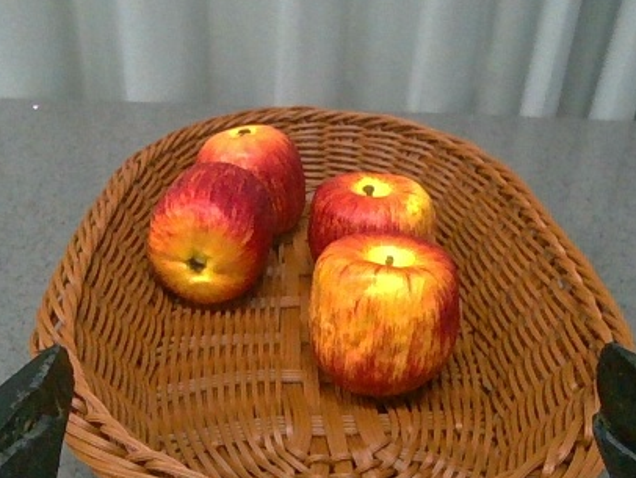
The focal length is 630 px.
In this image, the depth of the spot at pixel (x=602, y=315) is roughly 26.4 cm.
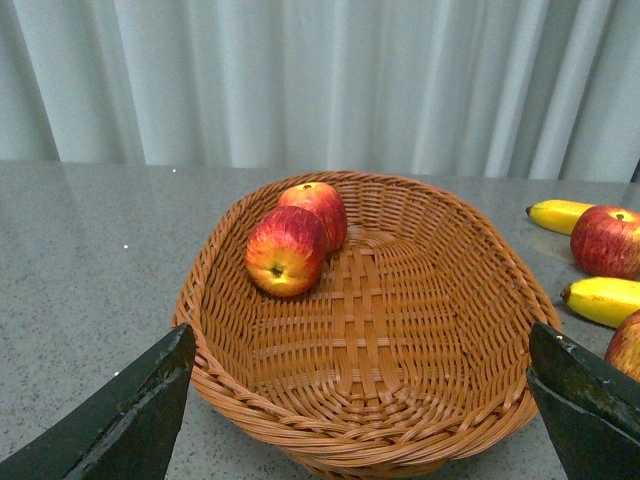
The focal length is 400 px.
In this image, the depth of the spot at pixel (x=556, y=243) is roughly 46.3 cm.
